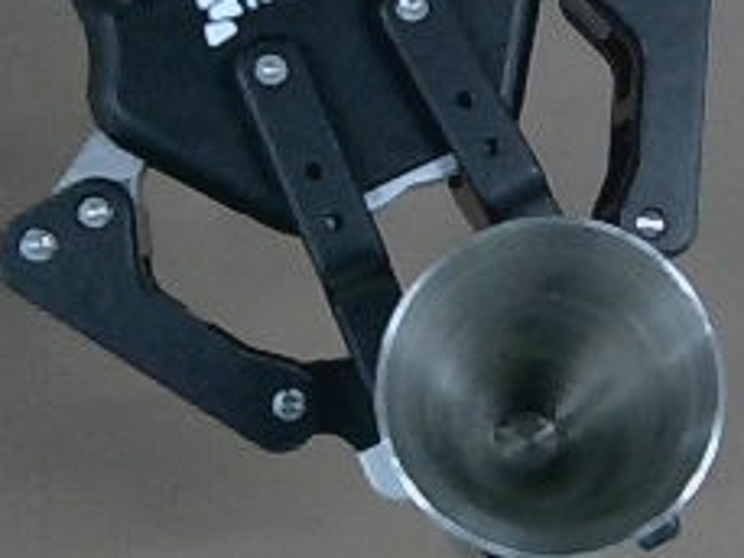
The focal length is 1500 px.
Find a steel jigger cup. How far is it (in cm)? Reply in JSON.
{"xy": [547, 368], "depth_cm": 24.9}
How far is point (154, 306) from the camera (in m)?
0.25
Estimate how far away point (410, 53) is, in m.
0.25
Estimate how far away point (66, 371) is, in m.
0.43
